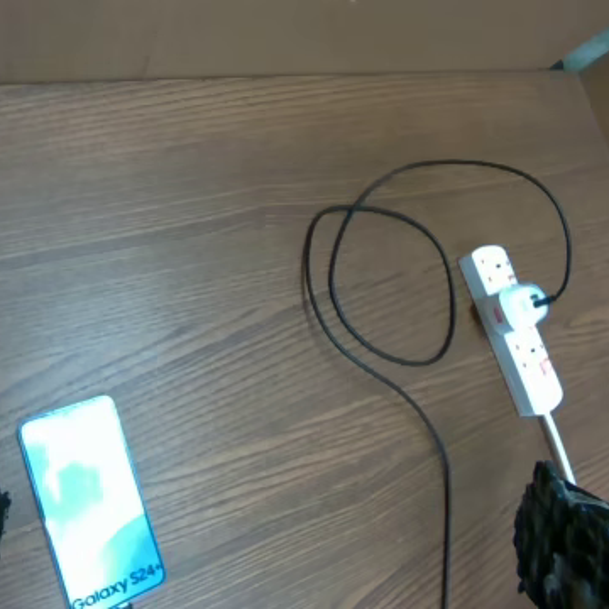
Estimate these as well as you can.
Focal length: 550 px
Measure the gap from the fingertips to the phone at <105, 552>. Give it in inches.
15.5 in.
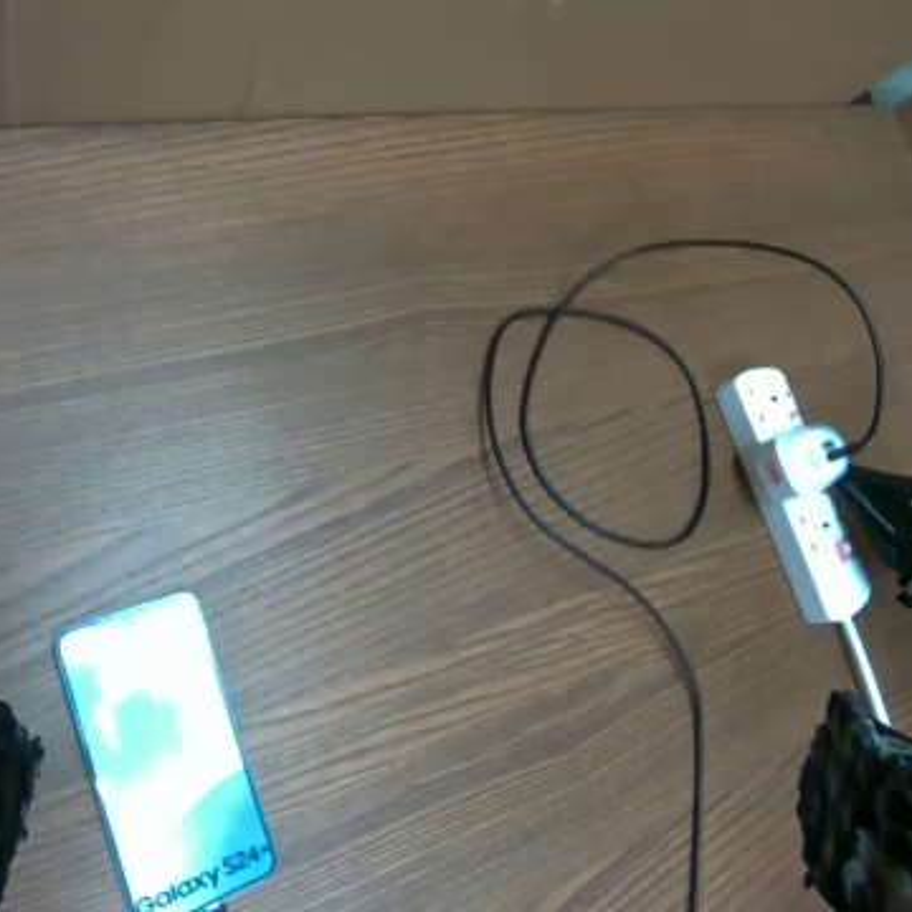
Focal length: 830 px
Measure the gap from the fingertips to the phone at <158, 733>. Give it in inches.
15.2 in.
